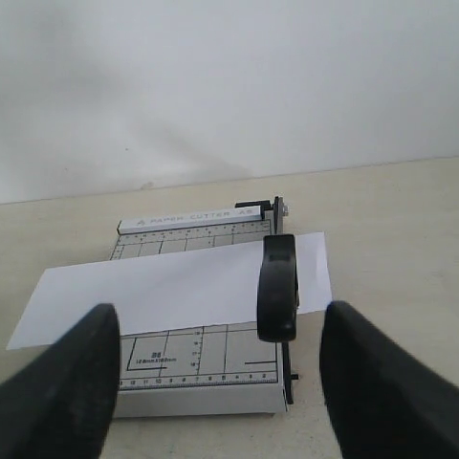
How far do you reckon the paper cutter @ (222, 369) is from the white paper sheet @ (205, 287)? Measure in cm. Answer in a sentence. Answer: In the real scene, the paper cutter @ (222, 369) and the white paper sheet @ (205, 287) are separated by 9.5 cm, point to point.
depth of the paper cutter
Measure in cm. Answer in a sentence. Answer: In camera coordinates, the paper cutter has a depth of 35.7 cm.
